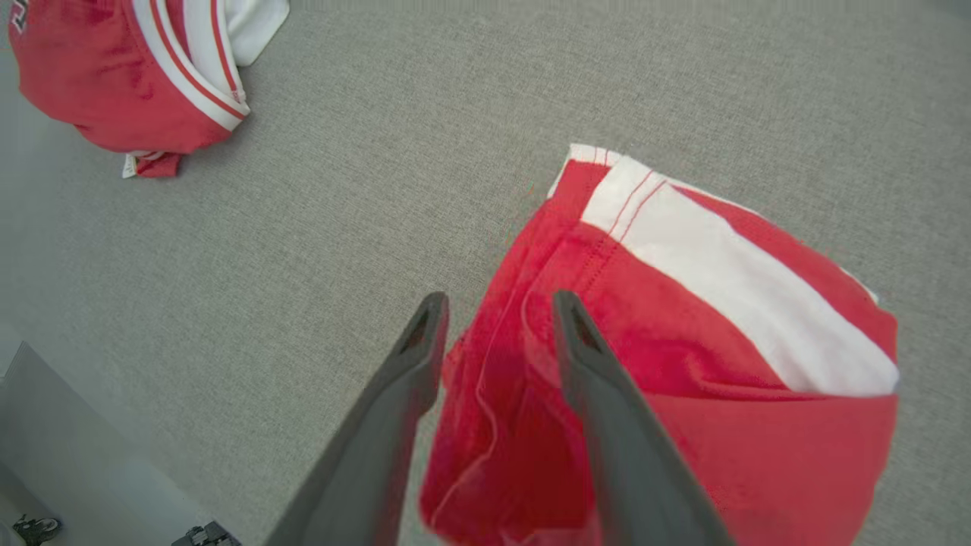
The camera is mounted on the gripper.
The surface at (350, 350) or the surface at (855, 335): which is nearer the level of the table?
The surface at (350, 350)
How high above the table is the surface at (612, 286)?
54 mm
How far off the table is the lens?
194 mm
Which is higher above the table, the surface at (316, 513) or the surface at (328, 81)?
The surface at (316, 513)
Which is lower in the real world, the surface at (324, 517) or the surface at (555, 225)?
The surface at (555, 225)
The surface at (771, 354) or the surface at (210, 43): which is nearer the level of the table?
The surface at (210, 43)
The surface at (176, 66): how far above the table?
39 mm
